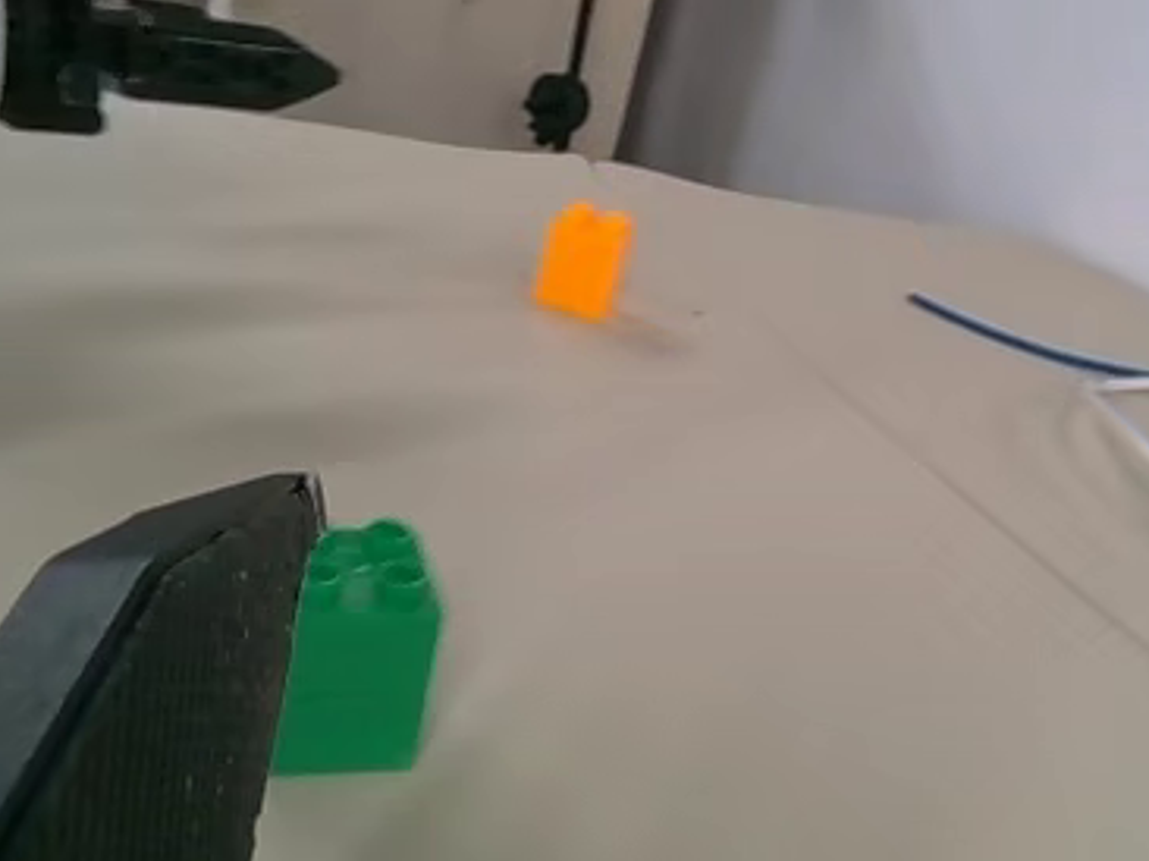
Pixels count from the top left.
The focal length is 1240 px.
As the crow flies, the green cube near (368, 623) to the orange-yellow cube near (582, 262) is 31 cm.
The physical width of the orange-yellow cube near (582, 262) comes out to 4 cm.
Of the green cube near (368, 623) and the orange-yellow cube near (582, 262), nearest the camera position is the green cube.
